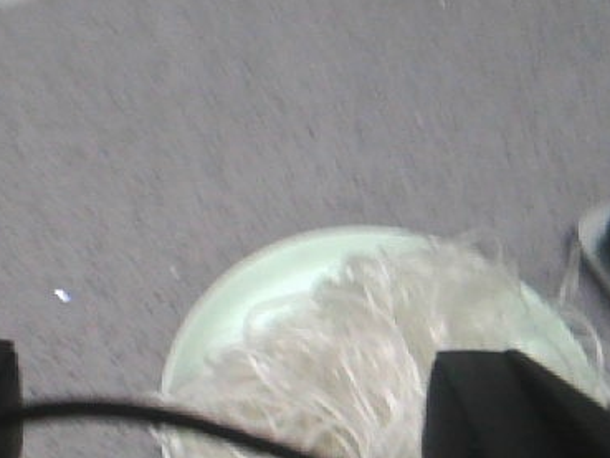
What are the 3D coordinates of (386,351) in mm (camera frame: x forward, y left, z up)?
(295, -29, -44)

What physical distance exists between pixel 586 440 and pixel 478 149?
1.268 ft

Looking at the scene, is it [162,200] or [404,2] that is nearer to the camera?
[162,200]

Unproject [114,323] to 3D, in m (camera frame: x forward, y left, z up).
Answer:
(0.386, 0.092, -0.046)

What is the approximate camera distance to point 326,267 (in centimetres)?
39.8

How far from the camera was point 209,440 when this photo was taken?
12.86 inches

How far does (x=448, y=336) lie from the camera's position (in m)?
0.310

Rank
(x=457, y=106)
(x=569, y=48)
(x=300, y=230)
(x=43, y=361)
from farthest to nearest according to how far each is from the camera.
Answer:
(x=569, y=48)
(x=457, y=106)
(x=300, y=230)
(x=43, y=361)

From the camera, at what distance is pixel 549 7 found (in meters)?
0.544

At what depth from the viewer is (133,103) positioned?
1.567 feet

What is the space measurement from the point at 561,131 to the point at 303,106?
0.146 meters

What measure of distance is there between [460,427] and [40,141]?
1.320ft

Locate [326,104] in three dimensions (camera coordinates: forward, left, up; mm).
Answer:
(482, -13, 74)

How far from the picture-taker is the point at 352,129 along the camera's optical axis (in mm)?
470

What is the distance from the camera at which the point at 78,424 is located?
0.355 meters

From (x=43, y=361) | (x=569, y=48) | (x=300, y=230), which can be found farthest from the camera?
(x=569, y=48)

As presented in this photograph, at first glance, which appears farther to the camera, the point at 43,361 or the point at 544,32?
the point at 544,32

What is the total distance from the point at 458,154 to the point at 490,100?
51 mm

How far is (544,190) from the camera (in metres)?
0.445

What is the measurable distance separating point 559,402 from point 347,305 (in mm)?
222

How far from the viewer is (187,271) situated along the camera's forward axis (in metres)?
0.405

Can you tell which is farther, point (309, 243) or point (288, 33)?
point (288, 33)

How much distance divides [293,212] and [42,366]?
0.491 ft
